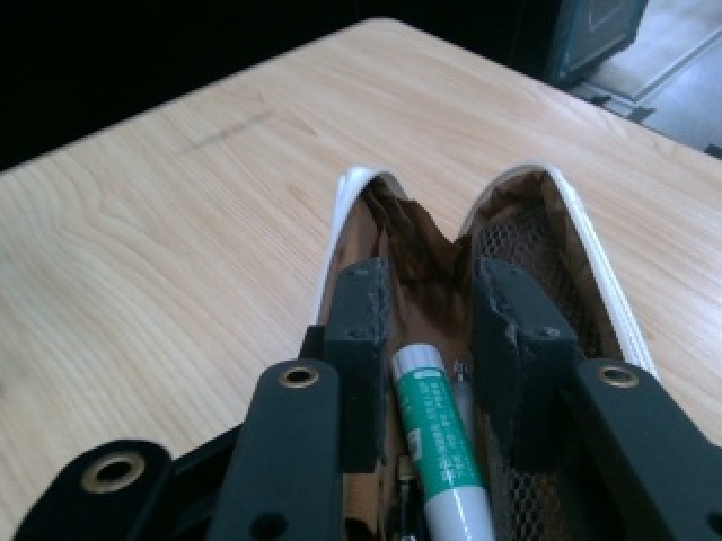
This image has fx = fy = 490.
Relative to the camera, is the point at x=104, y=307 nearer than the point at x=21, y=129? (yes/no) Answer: yes
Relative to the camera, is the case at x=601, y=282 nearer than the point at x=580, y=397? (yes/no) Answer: no
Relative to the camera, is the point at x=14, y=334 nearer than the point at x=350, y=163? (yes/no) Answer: yes
